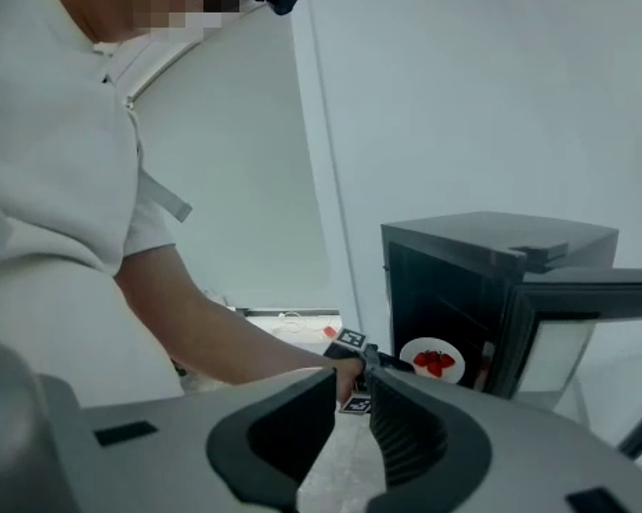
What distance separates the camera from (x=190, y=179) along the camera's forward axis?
140.2 centimetres

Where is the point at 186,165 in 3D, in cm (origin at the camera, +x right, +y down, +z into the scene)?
(-98.6, -65.5, 137.6)

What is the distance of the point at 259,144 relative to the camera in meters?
1.124

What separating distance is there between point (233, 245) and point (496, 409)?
1.564 m

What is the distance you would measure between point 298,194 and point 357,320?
751 mm

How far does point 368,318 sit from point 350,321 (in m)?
0.101

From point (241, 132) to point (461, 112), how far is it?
1.137m

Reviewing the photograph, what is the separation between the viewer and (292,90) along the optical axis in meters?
0.955

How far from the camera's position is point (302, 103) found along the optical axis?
2.682ft

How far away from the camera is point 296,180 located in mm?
1118

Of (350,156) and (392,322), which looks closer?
(392,322)

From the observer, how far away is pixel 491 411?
0.047m

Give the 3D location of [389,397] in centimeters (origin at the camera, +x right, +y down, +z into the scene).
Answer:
(3.0, 6.5, 8.1)

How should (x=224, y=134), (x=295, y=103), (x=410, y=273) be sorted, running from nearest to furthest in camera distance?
1. (x=410, y=273)
2. (x=295, y=103)
3. (x=224, y=134)

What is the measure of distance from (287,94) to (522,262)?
125.6 centimetres

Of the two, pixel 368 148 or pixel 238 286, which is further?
pixel 238 286

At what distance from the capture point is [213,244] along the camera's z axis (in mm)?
1520

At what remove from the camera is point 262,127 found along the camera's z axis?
3.555ft

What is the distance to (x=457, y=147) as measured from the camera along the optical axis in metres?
0.641

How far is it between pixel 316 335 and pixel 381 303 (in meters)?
0.532

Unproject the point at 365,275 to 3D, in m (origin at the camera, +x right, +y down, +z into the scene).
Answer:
(0.209, 0.090, 0.957)

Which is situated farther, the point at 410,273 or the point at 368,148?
the point at 368,148

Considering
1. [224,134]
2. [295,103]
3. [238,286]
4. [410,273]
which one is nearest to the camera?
[410,273]
